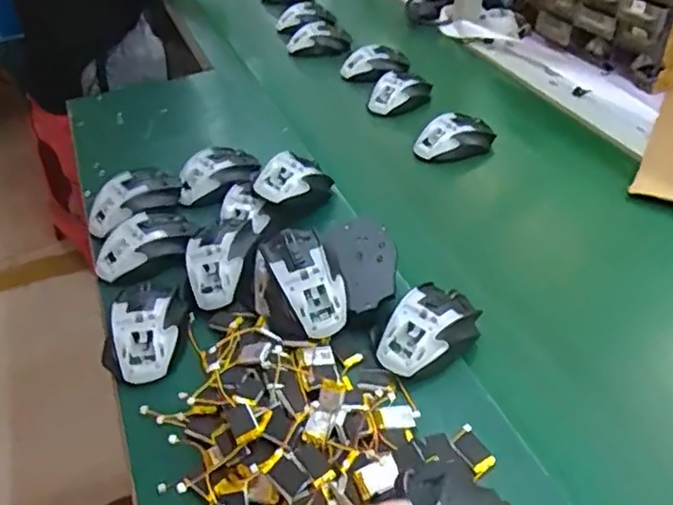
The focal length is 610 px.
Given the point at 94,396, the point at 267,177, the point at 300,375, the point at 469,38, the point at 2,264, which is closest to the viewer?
the point at 300,375

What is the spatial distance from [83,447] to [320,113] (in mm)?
1182

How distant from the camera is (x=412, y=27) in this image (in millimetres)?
1242

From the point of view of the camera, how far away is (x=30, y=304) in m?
1.74

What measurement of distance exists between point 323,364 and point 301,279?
0.264 feet

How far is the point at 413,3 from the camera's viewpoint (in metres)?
1.30

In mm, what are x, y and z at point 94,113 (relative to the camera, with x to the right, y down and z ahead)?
(-375, -215, 945)

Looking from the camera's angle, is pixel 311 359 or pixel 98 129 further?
pixel 98 129

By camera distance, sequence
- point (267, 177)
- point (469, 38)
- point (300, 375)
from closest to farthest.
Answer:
point (300, 375)
point (267, 177)
point (469, 38)

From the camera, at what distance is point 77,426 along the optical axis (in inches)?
65.11

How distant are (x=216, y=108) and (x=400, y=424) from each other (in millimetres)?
679

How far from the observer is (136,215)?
0.70 m

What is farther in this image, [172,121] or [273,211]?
[172,121]

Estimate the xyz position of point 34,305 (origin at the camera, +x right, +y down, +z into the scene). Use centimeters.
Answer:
(-86.2, 15.3, 173.8)

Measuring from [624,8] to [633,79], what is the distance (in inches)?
4.71

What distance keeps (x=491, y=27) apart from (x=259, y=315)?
812 mm

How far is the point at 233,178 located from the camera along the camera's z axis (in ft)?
2.54

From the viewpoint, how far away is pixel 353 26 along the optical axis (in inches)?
61.12

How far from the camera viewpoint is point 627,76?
101.0 centimetres

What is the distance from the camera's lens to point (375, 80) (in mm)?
986

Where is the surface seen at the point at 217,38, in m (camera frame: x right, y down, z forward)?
(-0.233, -0.420, 1.193)

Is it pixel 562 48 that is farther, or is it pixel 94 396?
pixel 94 396

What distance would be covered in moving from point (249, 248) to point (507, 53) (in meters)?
0.71
